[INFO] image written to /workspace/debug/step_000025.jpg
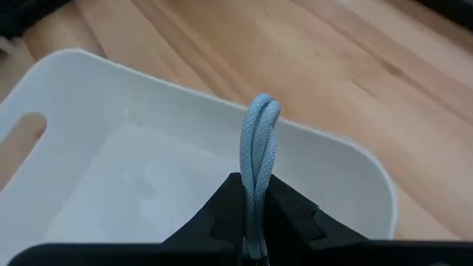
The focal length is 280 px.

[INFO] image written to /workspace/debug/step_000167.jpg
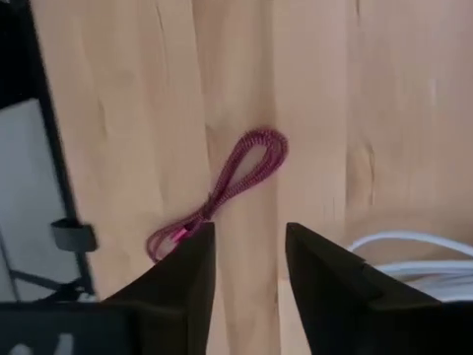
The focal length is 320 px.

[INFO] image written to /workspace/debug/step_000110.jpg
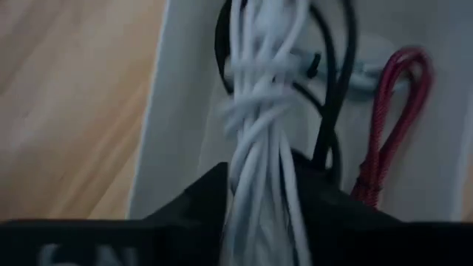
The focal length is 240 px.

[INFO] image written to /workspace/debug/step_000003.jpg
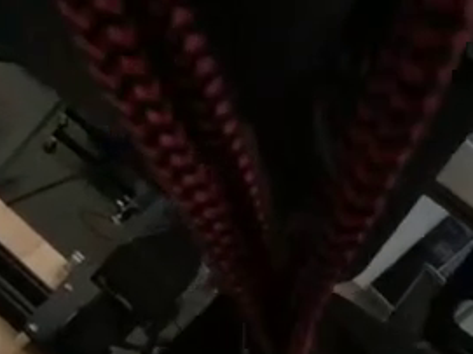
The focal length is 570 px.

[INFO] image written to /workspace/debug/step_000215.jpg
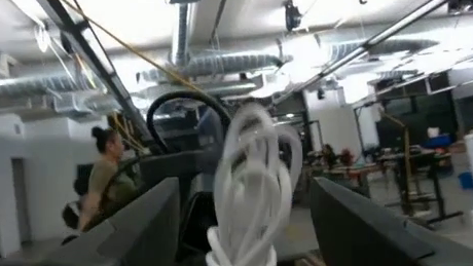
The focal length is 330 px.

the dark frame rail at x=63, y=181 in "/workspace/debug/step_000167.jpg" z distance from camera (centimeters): 28.4
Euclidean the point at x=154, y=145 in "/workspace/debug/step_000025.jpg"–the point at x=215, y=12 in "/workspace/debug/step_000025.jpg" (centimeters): 14.1
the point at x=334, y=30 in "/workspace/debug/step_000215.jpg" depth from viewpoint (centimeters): 478.1
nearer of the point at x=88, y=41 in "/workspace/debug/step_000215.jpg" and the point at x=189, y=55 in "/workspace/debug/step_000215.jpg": point at x=88, y=41 in "/workspace/debug/step_000215.jpg"
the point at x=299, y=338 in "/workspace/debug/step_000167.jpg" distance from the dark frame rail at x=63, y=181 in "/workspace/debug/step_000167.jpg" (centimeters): 23.9
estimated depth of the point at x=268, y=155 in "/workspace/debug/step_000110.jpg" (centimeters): 9.5
